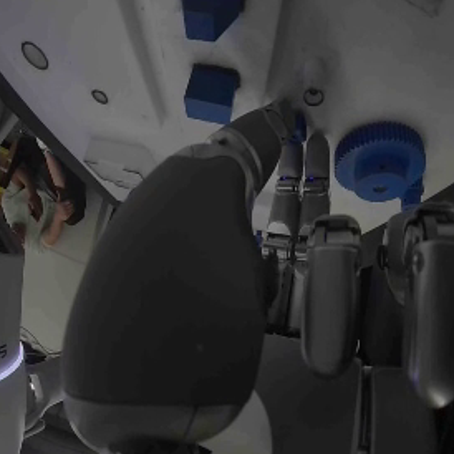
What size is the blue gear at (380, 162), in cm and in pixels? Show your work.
Physical span ≈ 4.6 cm
Edge pixels: (380, 121), (380, 201)
Apparent span = 201 − 121 = 80 px
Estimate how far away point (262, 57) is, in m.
0.088
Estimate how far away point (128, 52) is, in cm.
9.5
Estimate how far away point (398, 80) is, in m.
0.086
